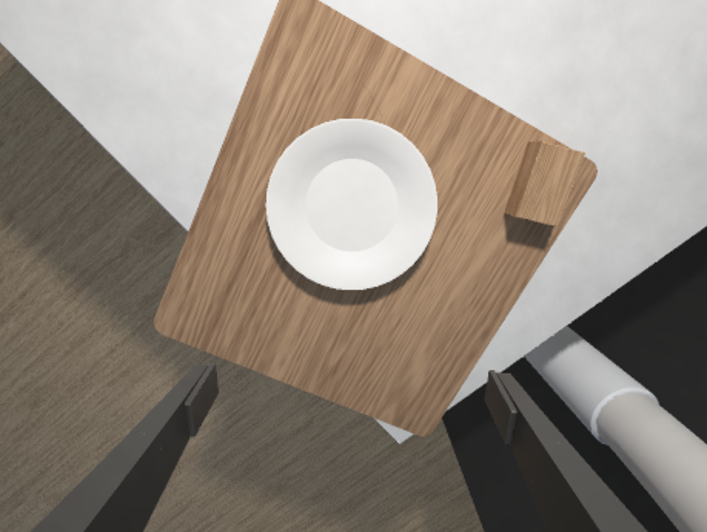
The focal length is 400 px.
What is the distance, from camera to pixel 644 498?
0.492m

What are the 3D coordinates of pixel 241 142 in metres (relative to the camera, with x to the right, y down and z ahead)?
(-0.114, -0.125, 0.410)

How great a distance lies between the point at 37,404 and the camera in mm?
1350

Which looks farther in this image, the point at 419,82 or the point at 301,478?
the point at 301,478

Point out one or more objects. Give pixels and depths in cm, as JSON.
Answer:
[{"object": "block", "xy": [544, 182], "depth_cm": 39.9}, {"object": "plate", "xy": [351, 204], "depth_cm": 42.8}]

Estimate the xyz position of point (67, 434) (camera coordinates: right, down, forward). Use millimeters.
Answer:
(-981, 576, 1387)

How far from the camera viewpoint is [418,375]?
49.5 cm

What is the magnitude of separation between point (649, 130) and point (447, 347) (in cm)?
32.3

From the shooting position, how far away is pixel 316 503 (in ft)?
4.962

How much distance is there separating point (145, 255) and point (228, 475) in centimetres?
85.0

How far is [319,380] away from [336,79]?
340 millimetres

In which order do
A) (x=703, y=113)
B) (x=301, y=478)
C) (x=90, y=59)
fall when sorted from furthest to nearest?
(x=301, y=478) > (x=703, y=113) > (x=90, y=59)

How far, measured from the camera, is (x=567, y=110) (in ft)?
1.349

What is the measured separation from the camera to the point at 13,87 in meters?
1.076

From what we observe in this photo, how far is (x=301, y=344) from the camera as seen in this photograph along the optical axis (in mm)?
478

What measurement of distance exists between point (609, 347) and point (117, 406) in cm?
145.2

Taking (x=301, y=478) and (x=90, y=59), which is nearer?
(x=90, y=59)

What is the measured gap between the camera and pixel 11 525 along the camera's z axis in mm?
1490
